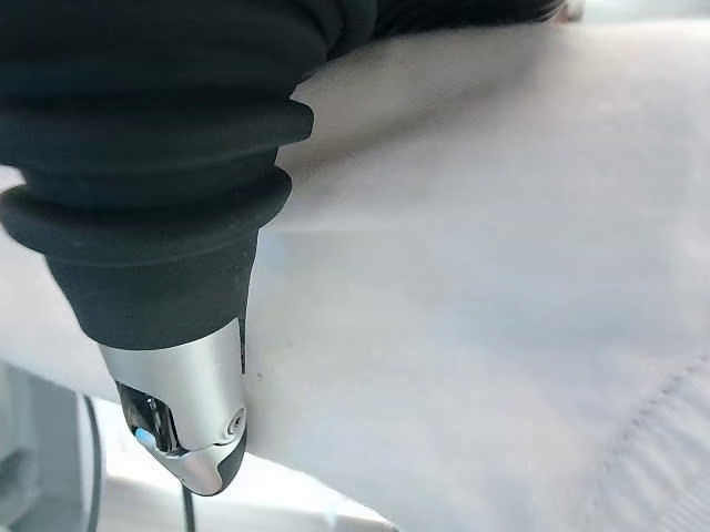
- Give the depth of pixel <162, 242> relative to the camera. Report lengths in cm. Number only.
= 6.2
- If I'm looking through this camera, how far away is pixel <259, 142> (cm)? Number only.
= 6.6
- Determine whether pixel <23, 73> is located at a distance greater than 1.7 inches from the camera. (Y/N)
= Y
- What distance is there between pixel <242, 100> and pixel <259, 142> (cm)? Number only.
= 0.7
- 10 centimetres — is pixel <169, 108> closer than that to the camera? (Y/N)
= Y
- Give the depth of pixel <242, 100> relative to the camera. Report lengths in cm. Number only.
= 6.3
